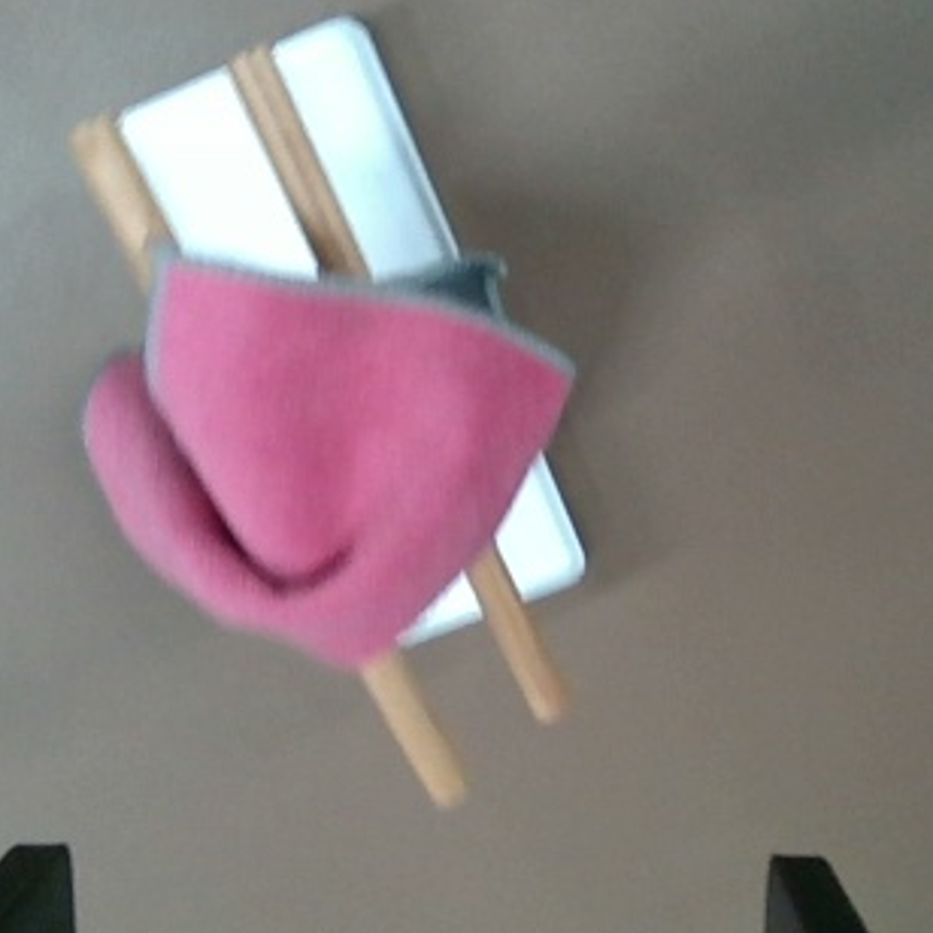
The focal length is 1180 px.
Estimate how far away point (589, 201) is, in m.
0.449
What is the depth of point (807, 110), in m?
0.439
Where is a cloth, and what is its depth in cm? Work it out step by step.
Location: (310, 449)
Edges: (148, 328), (500, 517)
Size in pixels = sqrt((500 - 148)**2 + (517 - 328)**2) = 400 px
Real size ~ 11.8 cm
Depth = focal length * real size / size in pixels = 1180 * 11.8 / 400 = 34.8 cm
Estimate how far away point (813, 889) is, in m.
0.137
